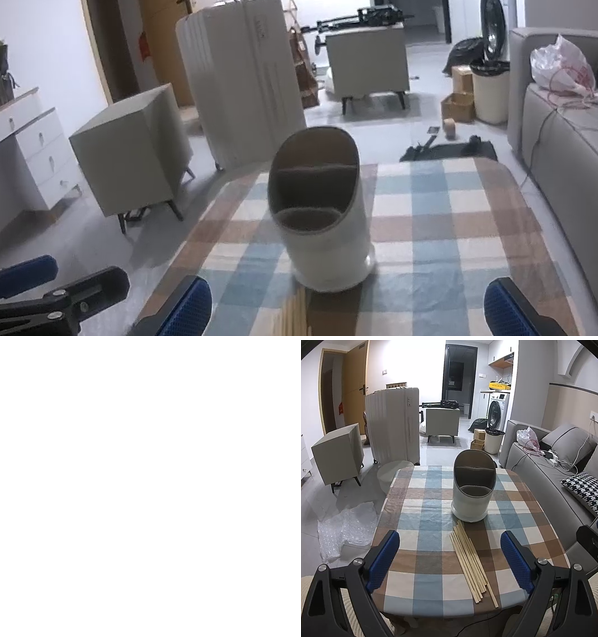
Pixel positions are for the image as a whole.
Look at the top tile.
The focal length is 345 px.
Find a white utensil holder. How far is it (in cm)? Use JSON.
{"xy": [321, 219], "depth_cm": 38.4}
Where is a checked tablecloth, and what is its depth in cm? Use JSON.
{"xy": [431, 297], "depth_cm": 39.1}
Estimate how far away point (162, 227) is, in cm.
123.2
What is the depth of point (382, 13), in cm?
170.3
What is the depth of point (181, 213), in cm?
126.2
